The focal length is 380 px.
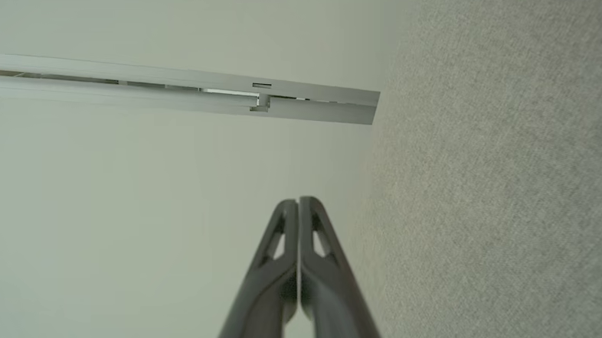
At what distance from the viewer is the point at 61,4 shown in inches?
20.55

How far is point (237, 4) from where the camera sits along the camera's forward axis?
1.814 feet

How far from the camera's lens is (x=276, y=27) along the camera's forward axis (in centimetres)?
57.6

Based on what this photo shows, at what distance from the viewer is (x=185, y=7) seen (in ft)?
1.788

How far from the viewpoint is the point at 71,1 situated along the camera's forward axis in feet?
1.710

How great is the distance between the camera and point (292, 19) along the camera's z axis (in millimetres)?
572
